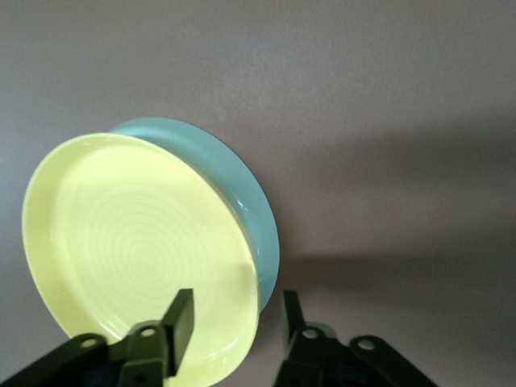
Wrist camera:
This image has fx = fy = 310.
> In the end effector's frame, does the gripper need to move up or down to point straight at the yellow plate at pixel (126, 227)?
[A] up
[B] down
[A] up
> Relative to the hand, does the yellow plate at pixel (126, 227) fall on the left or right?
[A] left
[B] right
[A] left
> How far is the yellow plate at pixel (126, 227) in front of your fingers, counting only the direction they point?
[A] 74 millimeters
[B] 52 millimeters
[A] 74 millimeters
